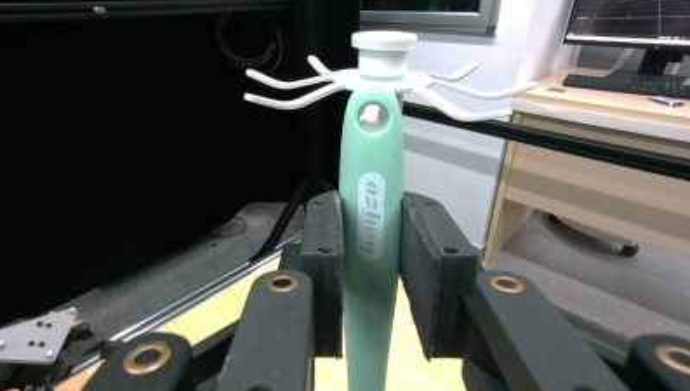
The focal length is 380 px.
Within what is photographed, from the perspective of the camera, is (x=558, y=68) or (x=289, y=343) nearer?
(x=289, y=343)

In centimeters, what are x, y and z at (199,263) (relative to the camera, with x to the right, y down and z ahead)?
(-63.6, 29.6, 162.8)

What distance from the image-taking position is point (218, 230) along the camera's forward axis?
1.85 m

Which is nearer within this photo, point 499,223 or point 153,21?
point 153,21

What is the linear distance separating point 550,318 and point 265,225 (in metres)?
1.91

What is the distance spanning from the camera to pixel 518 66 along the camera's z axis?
1289 millimetres

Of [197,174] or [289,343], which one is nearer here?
[289,343]

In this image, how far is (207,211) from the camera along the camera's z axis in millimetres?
1645

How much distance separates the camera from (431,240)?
0.08 meters

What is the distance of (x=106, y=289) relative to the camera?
1.46m

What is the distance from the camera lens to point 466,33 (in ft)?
4.48

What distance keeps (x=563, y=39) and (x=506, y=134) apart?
72.7cm

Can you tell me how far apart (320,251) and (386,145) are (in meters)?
0.03

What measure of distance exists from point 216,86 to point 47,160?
622 millimetres

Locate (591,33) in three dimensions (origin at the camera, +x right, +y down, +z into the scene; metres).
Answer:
(0.922, -0.604, 1.424)

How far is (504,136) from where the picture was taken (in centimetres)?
107.9

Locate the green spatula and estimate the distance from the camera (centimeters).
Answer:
[371, 252], 10.6 centimeters

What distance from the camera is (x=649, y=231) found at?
123.4 cm
